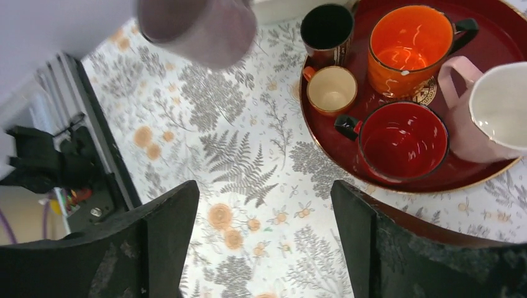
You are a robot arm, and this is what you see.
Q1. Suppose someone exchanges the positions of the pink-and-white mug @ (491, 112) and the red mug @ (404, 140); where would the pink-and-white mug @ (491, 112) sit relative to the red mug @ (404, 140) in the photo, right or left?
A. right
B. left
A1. B

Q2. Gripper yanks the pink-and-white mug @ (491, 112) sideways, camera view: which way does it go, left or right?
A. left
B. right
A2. A

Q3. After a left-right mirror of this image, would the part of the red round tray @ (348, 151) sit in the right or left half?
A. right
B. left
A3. B

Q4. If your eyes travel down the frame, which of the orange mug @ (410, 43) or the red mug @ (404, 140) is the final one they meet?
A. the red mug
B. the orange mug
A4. A

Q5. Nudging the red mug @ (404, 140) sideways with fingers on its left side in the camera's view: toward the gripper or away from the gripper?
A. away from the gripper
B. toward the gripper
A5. A

